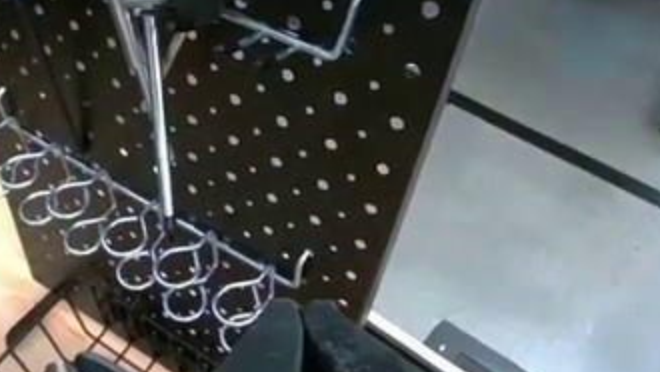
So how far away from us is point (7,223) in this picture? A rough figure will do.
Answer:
Maybe 0.6m.
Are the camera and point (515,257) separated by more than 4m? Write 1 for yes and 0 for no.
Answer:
0
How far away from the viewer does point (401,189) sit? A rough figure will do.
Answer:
About 0.3m from the camera.
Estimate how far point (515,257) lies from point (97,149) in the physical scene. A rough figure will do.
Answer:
I get 1.6m.
